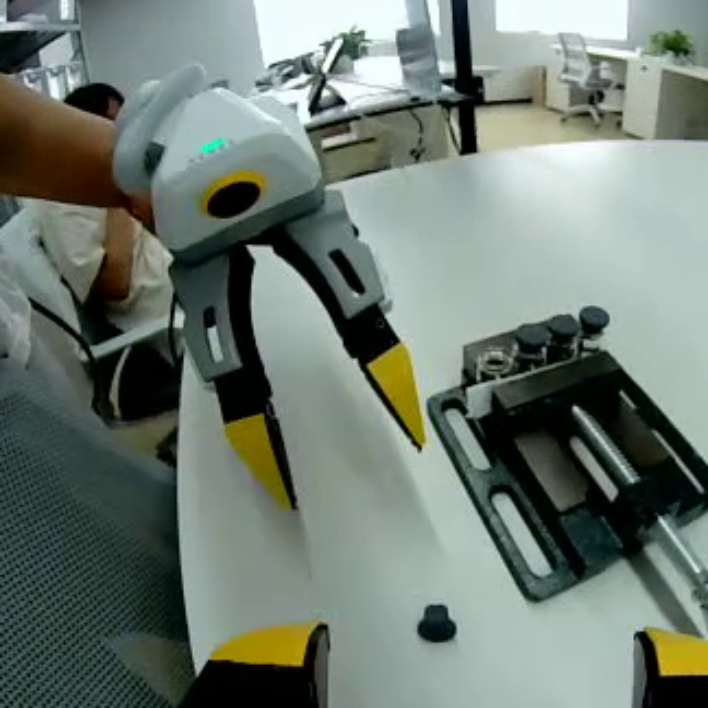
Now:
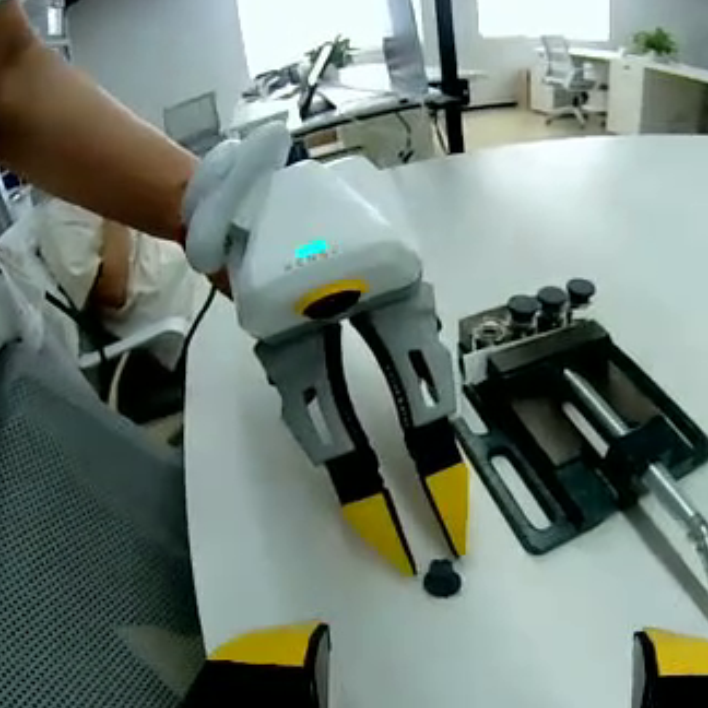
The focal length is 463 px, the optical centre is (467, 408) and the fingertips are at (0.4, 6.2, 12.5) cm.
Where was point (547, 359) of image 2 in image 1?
[555, 395]
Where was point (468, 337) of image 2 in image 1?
[473, 366]
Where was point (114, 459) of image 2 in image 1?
[104, 477]
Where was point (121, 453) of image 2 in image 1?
[111, 470]
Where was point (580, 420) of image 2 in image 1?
[587, 458]
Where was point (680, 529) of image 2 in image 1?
[685, 584]
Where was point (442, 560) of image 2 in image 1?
[438, 605]
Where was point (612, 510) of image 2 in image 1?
[616, 557]
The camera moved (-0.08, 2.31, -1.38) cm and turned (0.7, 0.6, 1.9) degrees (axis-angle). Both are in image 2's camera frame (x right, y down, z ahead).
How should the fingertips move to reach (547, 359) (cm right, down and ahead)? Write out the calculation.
Match in image 1: (555, 395)
Lens distortion: small
Corrected for the turn = (555, 395) rotated by (-0.7, -0.6, -1.9) degrees = (550, 398)
Parallax in y = 398 − 359 = 39 px
Pixels from centre = 398 − 408 = -10 px
Depth = (focal length × move down − pixels from centre × move ahead) ÷ parallax = (463 × 2.31 − (-10) × (-1.38)) ÷ 39 = (1069.53 − 13.8) ÷ 39 = 1055.73 ÷ 39 = 27.1 cm
Right of the camera = (x − centre x) × depth ÷ focal length = (547 − 467) × 27.1 ÷ 463 = 4.7 cm
Down from the camera = (y − centre y) × depth ÷ focal length = (359 − 408) × 27.1 ÷ 463 = -2.9 cm
Offset = (right, down, depth) − fingertips = (4.7, -2.9, 27.1) − (0.4, 6.2, 12.5) = (4.3, -9.1, 14.6) cm
If I closed now, would that point be between the fingertips? no
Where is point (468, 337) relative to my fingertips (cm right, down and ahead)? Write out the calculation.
Match in image 1: (473, 366)
Lens distortion: small
Corrected for the turn = (473, 366) rotated by (-0.7, -0.6, -1.9) degrees = (467, 372)
Parallax in y = 372 − 337 = 35 px
Pixels from centre = 372 − 408 = -36 px
Depth = (focal length × move down − pixels from centre × move ahead) ÷ parallax = (463 × 2.31 − (-36) × (-1.38)) ÷ 35 = (1069.53 − 49.68) ÷ 35 = 1019.85 ÷ 35 = 29.1 cm
Right of the camera = (x − centre x) × depth ÷ focal length = (468 − 467) × 29.1 ÷ 463 = 0.1 cm
Down from the camera = (y − centre y) × depth ÷ focal length = (337 − 408) × 29.1 ÷ 463 = -4.5 cm
Offset = (right, down, depth) − fingertips = (0.1, -4.5, 29.1) − (0.4, 6.2, 12.5) = (-0.3, -10.7, 16.6) cm
If I closed now, would that point be between the fingertips? no
